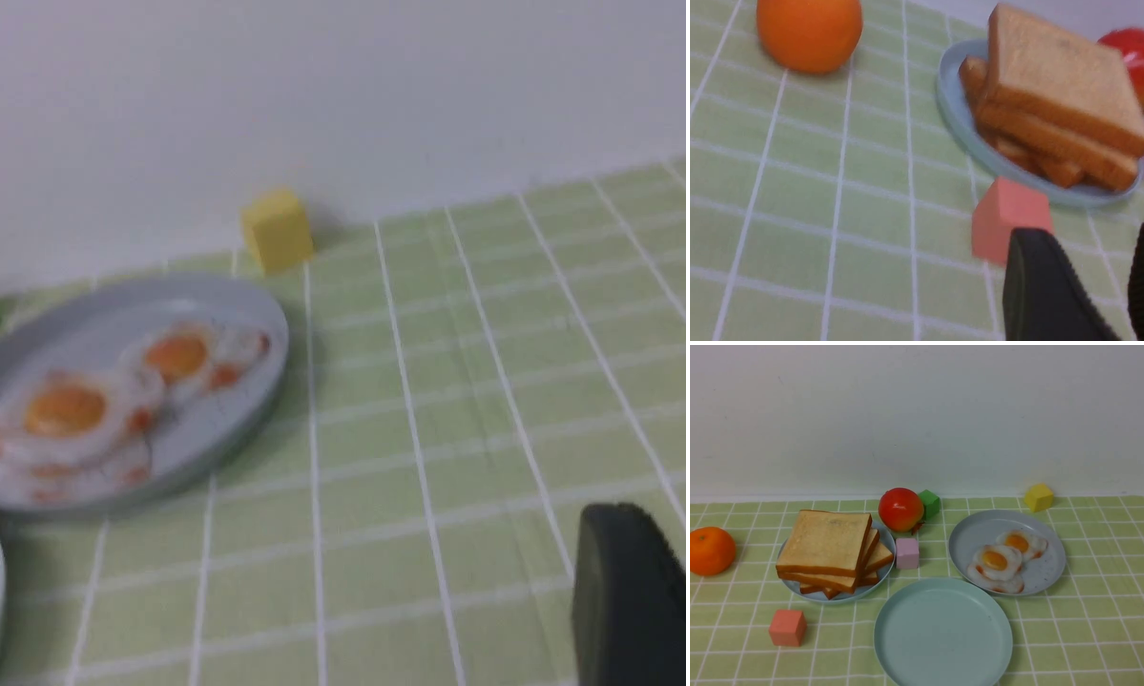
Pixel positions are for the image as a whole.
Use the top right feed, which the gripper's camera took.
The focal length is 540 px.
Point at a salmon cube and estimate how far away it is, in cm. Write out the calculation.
Position in the image: (1002, 209)
Edges: (996, 264), (1027, 188)
Span in the image = √((1027 − 996)² + (264 − 188)²) = 82 px
True span ≈ 4.9 cm
Depth = focal length × true span ÷ span in the image = 540 × 4.9 ÷ 82 = 32.3 cm
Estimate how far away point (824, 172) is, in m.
0.323
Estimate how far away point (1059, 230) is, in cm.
36.4
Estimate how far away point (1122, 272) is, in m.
0.354
